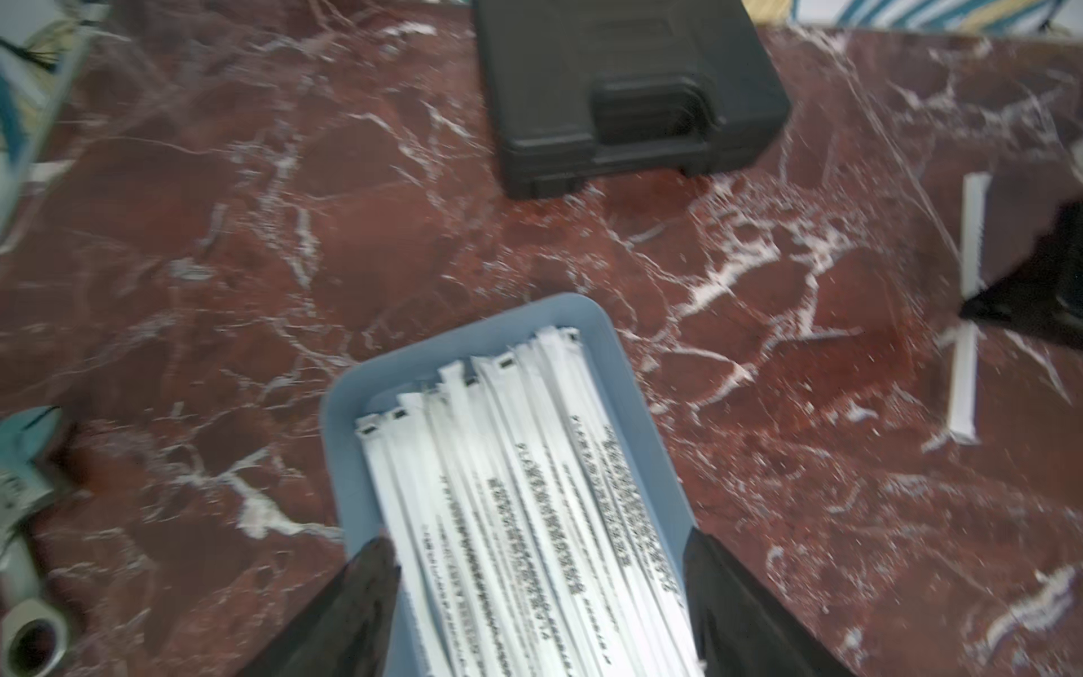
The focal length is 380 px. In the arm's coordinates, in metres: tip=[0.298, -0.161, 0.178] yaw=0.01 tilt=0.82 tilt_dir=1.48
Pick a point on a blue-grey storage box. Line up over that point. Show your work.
Blue-grey storage box: pixel (362, 393)
Spot straight below the gripper: (513, 508)
Error right in the image: about -0.101 m
Error up in the image: about 0.067 m
Image right, in the arm's axes = (cos(yaw), sin(yaw)) = (cos(0.01), sin(0.01)) = (1.000, 0.010)
Image up, in the arm's axes = (-sin(yaw), cos(yaw)) = (-0.010, 1.000)
Move = error right * image right + error up * image up = -0.101 * (1.000, 0.010) + 0.067 * (-0.010, 1.000) = (-0.102, 0.066) m
Target = tip + move = (0.298, -0.161) + (-0.102, 0.066) = (0.196, -0.095) m
Length of the move = sqrt((-0.102)^2 + 0.066^2) = 0.121 m
Lined up to begin with (within 0.02 m)? 0.121 >= 0.02, so no
